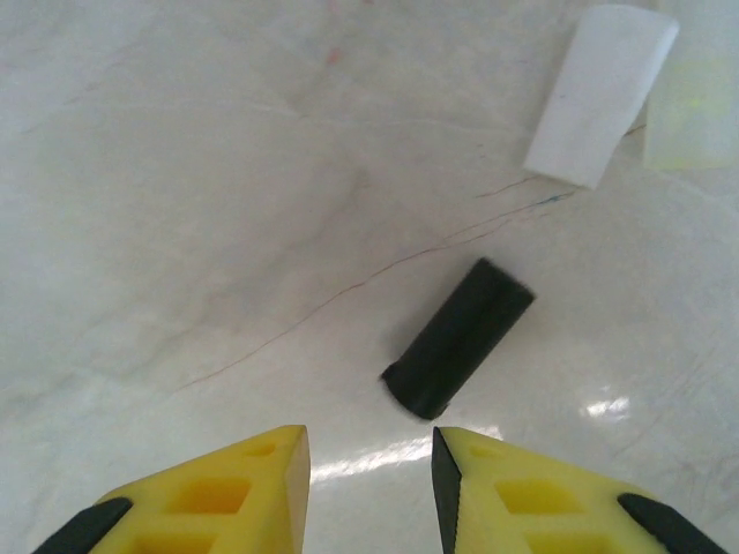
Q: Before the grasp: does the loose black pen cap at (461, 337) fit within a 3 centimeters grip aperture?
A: Yes.
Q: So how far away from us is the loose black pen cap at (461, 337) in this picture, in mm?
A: 100 millimeters.
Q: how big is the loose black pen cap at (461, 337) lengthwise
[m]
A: 0.038 meters.
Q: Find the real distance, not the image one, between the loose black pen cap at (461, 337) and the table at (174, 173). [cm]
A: 7.8 centimeters.
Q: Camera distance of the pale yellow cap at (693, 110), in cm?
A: 9.3 centimeters.
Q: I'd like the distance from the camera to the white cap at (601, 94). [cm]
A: 8.2 centimeters.
